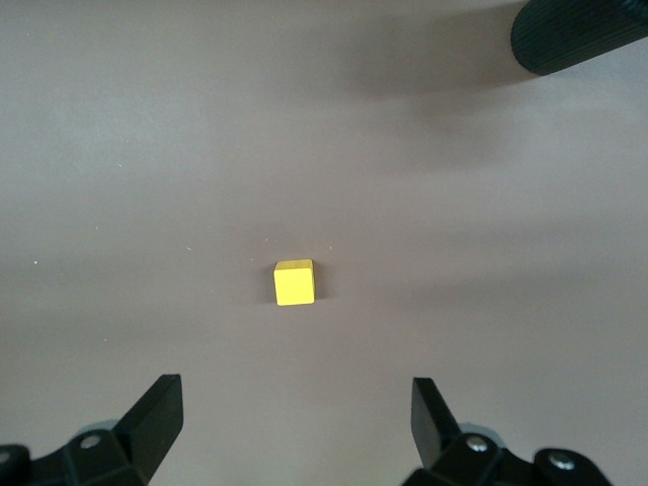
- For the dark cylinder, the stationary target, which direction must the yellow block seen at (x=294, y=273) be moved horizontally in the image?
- Right
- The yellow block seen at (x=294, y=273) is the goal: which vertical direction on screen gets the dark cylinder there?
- Down
